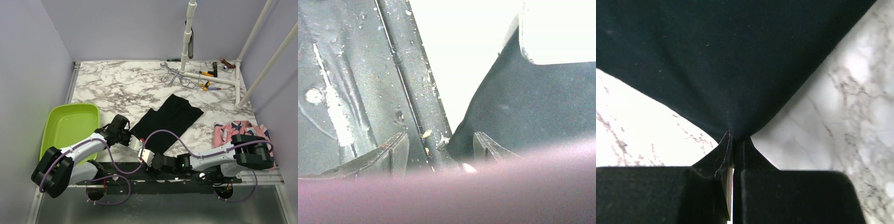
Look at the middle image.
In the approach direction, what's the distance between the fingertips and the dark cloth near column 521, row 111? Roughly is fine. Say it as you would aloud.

four centimetres

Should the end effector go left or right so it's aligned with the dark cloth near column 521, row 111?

right

